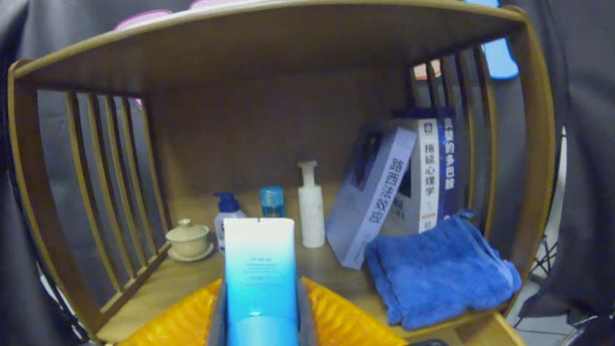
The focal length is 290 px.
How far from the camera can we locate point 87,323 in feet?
0.768

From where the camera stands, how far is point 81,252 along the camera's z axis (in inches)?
20.01

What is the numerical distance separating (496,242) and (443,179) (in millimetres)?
509

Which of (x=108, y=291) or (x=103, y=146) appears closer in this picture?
(x=103, y=146)

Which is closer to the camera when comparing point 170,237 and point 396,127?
point 396,127

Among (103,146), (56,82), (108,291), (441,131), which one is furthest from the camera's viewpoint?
(108,291)

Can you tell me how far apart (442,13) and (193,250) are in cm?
54.7

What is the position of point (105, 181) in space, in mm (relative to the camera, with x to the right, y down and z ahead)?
(-286, 14, 347)

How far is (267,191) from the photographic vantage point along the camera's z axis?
0.492 metres

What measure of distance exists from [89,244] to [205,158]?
37.3 cm

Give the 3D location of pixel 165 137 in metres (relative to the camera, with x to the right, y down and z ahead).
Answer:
(-0.284, -0.084, 0.536)

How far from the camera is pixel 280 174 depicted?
1.891 ft

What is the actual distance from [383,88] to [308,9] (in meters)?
0.380

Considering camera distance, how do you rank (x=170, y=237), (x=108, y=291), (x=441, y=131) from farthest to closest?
(x=108, y=291), (x=170, y=237), (x=441, y=131)

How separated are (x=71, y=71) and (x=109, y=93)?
0.502 ft

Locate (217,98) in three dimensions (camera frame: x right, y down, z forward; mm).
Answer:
(-170, -166, 532)

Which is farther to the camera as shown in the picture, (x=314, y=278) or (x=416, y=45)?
(x=314, y=278)

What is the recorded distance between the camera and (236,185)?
1.877ft

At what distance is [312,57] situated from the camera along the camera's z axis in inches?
16.00

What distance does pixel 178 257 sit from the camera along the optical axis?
0.478 metres

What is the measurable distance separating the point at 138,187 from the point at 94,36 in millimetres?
429

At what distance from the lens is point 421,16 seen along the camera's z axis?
23.7 cm

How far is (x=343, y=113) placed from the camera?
1.851 feet
